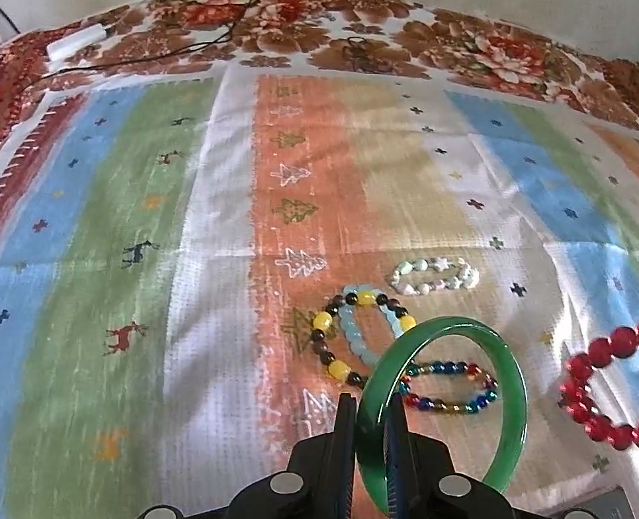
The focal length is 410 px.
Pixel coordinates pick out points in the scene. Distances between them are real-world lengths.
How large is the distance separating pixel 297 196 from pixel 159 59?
503mm

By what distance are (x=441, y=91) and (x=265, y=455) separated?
2.131 feet

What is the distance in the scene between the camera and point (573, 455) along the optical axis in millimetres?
224

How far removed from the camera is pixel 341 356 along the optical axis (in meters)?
0.28

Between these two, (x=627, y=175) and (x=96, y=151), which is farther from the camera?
(x=627, y=175)

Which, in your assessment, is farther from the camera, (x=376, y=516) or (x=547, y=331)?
(x=547, y=331)

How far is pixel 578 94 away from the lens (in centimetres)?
78.0

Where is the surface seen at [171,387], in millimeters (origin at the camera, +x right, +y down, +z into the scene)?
(-101, 82, 251)

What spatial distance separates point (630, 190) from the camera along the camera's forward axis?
1.727 feet

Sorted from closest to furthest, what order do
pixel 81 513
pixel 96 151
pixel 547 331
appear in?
1. pixel 81 513
2. pixel 547 331
3. pixel 96 151

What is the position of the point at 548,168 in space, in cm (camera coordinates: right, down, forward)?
(32.4, -14.1, 51.3)

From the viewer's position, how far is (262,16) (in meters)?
0.79

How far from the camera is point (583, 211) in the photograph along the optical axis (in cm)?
44.3

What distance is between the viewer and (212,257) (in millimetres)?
339

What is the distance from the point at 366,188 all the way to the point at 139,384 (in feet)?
0.95

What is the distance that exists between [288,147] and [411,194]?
157mm

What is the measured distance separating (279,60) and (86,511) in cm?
71.1

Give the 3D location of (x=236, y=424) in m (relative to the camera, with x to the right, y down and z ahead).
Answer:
(-0.054, 0.102, 0.237)

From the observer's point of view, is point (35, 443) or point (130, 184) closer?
point (35, 443)

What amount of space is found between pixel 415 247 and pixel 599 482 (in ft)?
0.84

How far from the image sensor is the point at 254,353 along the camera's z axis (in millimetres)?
276

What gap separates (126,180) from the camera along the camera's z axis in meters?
0.41

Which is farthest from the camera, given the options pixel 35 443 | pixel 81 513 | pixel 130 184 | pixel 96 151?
pixel 96 151
